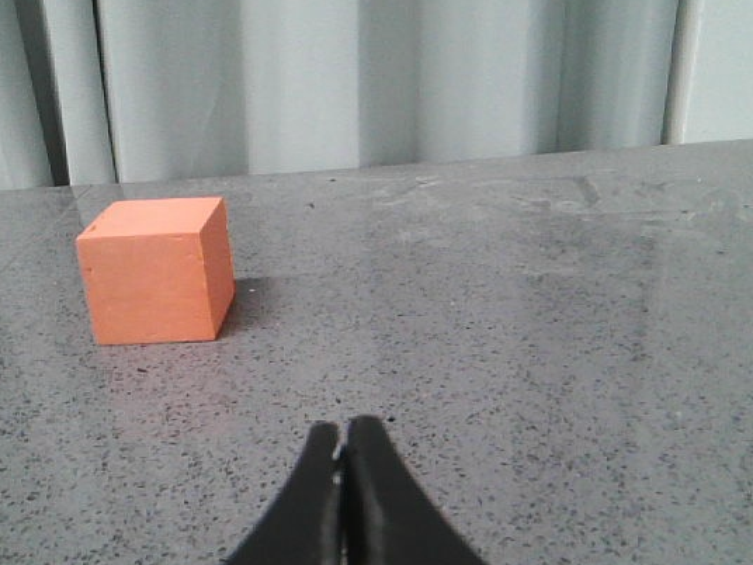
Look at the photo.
Input: How far is the orange cube at (156, 260) from me, looking through this camera?
a: 6.5 inches b: 13.3 inches
Output: b: 13.3 inches
Input: 1.4 inches wide hole, the orange cube at (156, 260) pass or not
a: No b: Yes
Output: a: No
